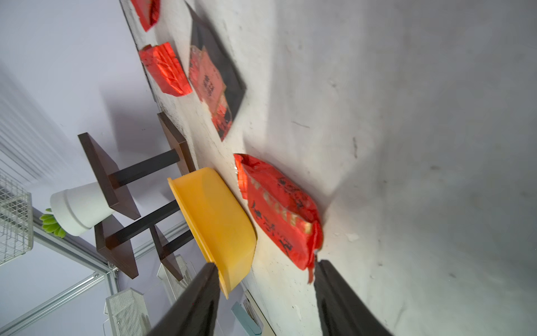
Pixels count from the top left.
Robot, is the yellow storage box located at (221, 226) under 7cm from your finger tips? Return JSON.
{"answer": false}
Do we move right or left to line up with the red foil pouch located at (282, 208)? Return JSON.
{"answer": "right"}
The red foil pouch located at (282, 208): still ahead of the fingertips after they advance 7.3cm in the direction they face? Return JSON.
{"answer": false}
